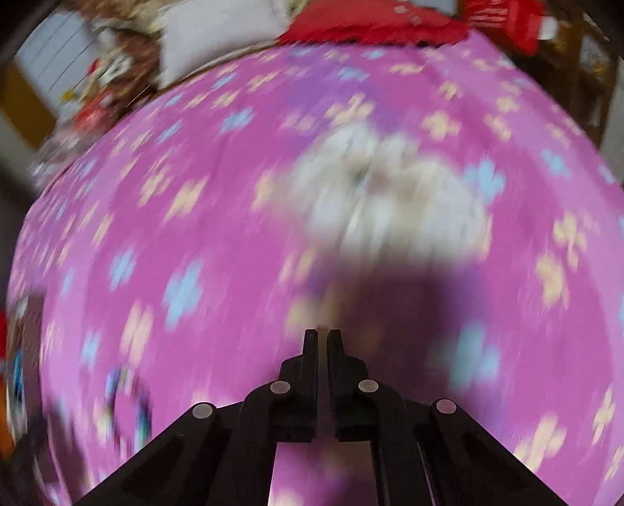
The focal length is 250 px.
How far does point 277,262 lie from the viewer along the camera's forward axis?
0.522 ft

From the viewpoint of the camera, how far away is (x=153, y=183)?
236 mm

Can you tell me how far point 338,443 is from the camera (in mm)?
104

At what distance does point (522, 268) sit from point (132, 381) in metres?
0.301

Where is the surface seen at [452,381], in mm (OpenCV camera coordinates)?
(77, 69, 107)

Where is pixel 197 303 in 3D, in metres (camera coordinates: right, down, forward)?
(-0.079, 0.034, 0.157)

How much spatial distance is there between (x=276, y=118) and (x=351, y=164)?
4.46 inches

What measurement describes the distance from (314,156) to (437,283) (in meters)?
0.137

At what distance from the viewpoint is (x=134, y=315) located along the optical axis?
165 millimetres

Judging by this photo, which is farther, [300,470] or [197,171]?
[197,171]

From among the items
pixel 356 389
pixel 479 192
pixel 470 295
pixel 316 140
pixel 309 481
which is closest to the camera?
pixel 356 389

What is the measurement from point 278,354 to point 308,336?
0.035 meters

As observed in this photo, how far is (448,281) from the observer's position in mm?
132

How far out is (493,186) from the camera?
15.4 cm

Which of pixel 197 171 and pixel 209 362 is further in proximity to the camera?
pixel 197 171

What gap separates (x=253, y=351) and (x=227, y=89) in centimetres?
37.2

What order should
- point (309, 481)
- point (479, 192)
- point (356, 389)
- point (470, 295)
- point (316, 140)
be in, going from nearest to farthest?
point (356, 389) < point (309, 481) < point (470, 295) < point (479, 192) < point (316, 140)

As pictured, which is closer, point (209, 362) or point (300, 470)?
point (300, 470)

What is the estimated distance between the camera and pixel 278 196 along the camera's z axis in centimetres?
18.4

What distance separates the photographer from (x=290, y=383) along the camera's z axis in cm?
7.6

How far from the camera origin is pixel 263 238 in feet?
0.557

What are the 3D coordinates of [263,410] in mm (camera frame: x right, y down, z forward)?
(-14, 45, 61)

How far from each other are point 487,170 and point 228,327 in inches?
9.12
